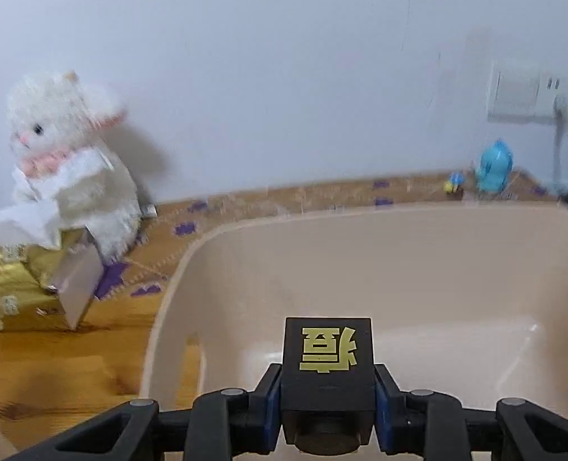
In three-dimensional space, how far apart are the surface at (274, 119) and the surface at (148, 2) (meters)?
0.228 m
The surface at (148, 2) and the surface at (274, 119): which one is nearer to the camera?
the surface at (148, 2)
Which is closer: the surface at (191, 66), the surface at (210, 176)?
the surface at (191, 66)
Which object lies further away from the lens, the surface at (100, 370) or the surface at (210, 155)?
the surface at (210, 155)
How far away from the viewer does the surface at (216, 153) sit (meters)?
0.554 m
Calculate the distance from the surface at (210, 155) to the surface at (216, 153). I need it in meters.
0.009 m
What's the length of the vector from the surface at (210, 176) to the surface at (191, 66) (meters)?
0.156 m
